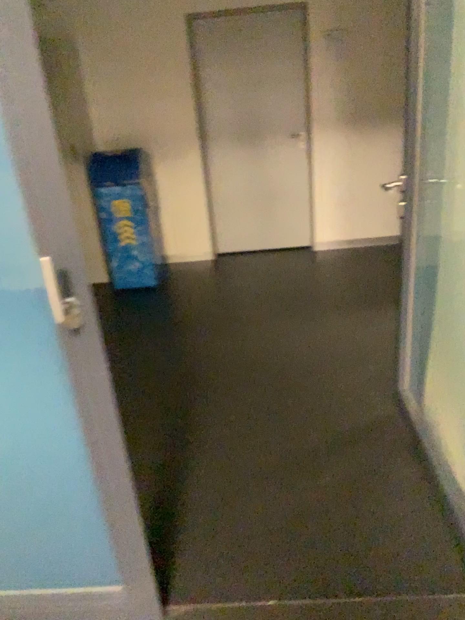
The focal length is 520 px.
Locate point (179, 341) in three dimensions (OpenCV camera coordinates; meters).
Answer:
(-0.33, 0.25, 3.32)

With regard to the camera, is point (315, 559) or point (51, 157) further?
point (315, 559)

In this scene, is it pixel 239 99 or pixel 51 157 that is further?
pixel 239 99

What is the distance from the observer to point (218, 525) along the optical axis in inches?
73.0

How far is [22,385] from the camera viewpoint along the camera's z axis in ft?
4.21

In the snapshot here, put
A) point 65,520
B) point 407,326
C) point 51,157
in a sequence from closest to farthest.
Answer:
point 51,157 → point 65,520 → point 407,326

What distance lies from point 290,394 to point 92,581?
1297 millimetres

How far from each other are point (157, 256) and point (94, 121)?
1.30 m

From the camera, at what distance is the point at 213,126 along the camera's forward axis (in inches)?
179

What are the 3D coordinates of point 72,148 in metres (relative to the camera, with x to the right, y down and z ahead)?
(-1.26, -1.23, 4.10)

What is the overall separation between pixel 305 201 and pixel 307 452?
305cm

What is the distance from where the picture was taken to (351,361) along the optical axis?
2.88m

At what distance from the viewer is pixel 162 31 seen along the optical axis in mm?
4199

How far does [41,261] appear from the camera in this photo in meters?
1.03

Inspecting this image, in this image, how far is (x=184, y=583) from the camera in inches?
63.9

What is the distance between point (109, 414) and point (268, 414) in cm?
136

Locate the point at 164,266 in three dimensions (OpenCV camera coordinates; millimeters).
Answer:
(-615, -339, 4777)

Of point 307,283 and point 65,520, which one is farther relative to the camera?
point 307,283

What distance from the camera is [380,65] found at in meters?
4.21

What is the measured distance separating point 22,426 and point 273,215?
3.85 metres

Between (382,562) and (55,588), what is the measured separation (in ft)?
3.30

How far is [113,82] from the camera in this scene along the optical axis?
4.30 metres

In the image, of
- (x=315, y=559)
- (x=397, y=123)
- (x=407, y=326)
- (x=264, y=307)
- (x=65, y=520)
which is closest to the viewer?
(x=65, y=520)
